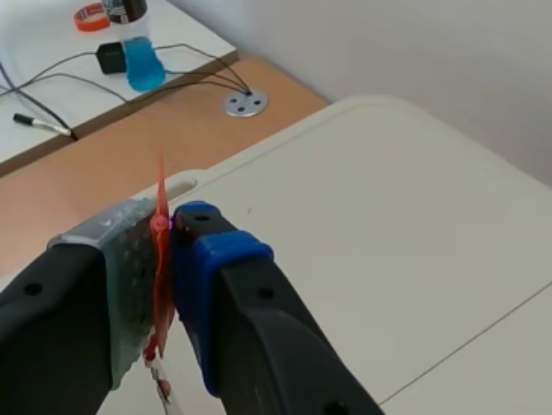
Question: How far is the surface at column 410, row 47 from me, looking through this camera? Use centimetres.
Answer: It's roughly 75.2 centimetres from the lens.

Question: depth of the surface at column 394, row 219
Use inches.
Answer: Estimated at 19.2 inches.

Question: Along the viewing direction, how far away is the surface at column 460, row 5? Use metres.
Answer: I'd say 0.656 metres.

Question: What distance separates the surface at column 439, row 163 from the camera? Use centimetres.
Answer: 52.6 centimetres from the camera.

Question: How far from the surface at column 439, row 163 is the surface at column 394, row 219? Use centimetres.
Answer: Estimated: 7.6 centimetres.

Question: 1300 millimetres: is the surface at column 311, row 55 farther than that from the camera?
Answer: No

